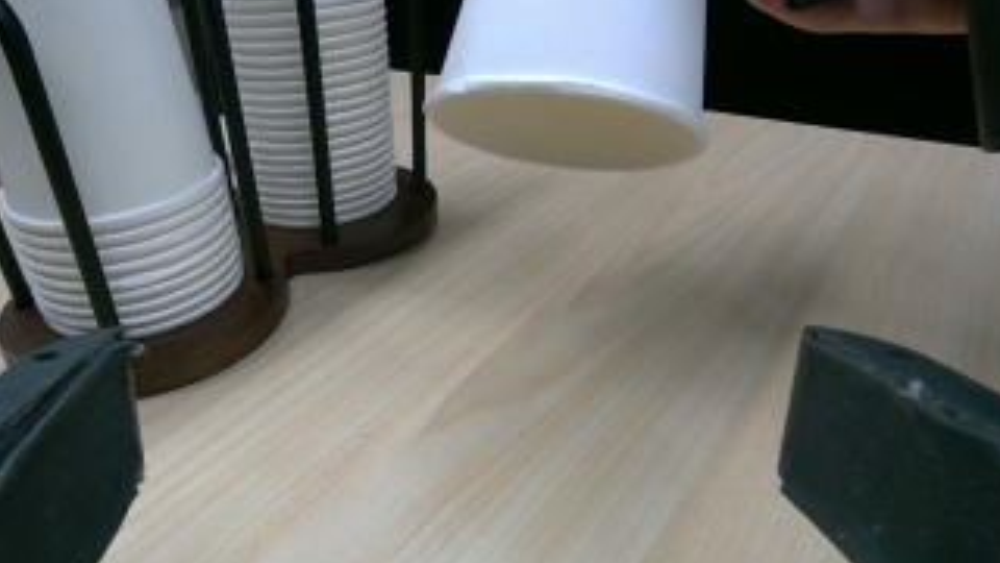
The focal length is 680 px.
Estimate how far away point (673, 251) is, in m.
0.289
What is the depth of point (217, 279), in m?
0.241
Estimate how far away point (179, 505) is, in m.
0.182
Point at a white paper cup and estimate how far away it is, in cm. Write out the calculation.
Pixel: (573, 70)
Endpoints: (451, 46), (701, 46)
Size in pixels = 701 - 451 = 250 px
Real size ≈ 6.3 cm
Distance = focal length × real size / size in pixels = 680 × 6.3 / 250 = 17.1 cm
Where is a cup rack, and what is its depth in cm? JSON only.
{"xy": [192, 351], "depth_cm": 22.3}
